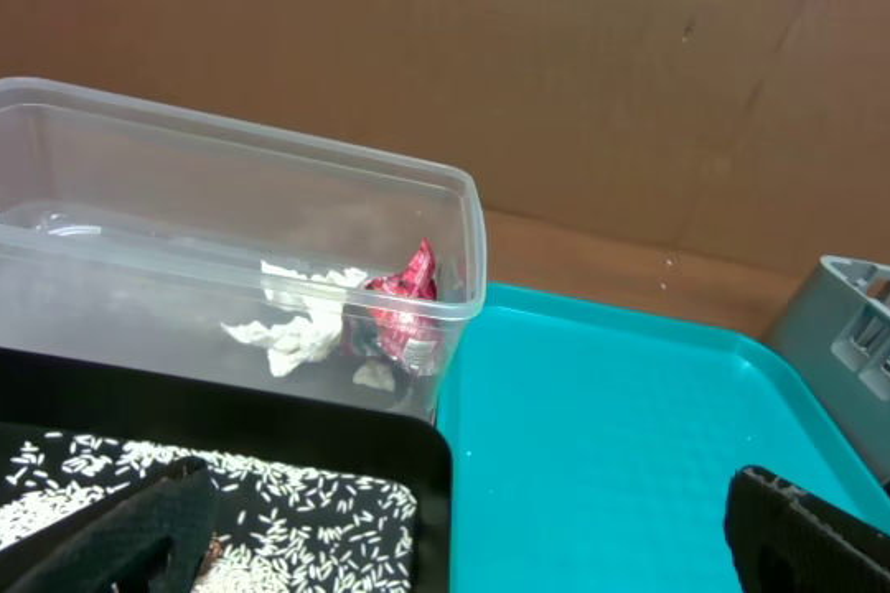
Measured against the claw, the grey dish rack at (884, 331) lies right.
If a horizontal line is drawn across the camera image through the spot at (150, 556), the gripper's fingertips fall above it.
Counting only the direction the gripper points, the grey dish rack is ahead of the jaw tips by 283mm.
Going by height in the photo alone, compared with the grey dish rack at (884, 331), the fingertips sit lower.
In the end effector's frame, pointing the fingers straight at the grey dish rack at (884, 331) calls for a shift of 314mm to the right and 129mm down.
